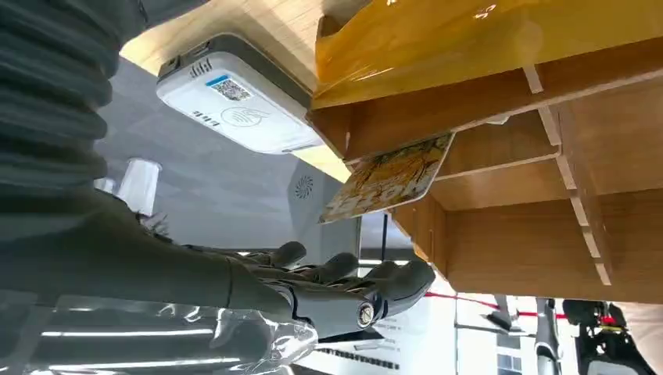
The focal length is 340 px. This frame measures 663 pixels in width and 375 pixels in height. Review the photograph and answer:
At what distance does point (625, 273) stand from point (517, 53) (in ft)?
0.532

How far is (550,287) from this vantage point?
0.702 ft

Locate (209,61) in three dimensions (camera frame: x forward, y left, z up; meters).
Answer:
(0.202, 0.074, 0.077)

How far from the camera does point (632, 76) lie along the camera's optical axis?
0.103 m

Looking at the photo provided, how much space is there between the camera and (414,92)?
6.35 inches

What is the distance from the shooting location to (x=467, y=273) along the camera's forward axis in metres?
0.252

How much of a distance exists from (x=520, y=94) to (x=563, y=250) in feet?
0.461

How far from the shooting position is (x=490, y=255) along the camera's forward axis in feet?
0.803

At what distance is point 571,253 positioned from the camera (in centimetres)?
21.2

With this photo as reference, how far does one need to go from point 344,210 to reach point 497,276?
0.157m

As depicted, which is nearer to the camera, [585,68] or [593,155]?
[585,68]

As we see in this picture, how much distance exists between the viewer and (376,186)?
144mm

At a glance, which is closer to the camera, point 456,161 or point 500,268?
point 456,161

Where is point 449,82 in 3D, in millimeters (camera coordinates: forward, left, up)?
(124, -43, 40)

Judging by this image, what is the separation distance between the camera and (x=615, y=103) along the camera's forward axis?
0.157 meters

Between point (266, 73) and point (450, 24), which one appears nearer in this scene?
point (450, 24)

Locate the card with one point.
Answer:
[388,176]

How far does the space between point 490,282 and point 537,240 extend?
0.141ft
